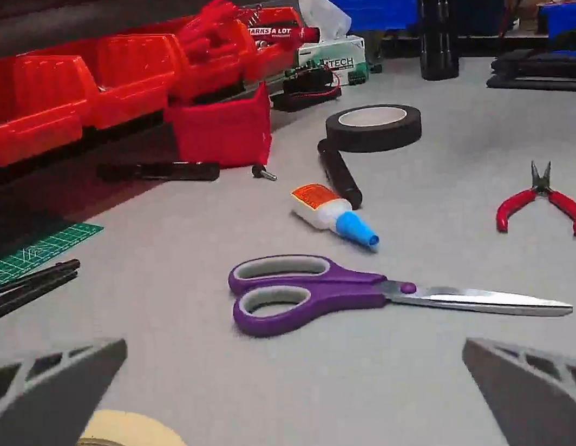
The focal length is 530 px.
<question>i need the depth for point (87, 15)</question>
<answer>63.7cm</answer>
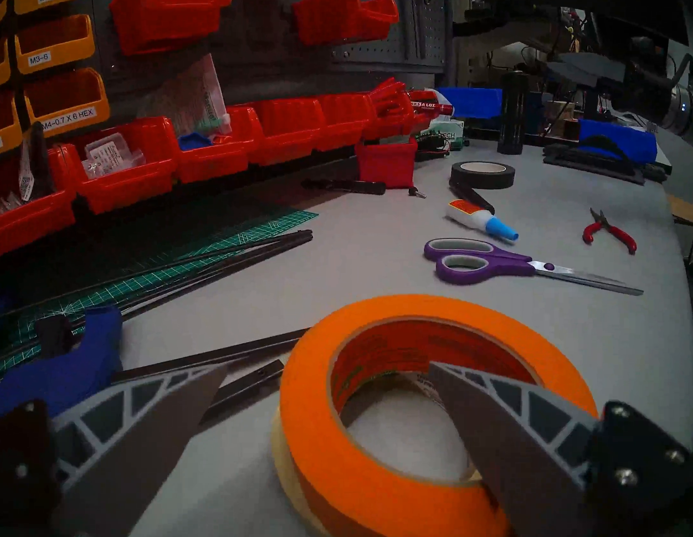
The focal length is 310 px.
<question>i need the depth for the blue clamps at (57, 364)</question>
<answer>15.2cm</answer>
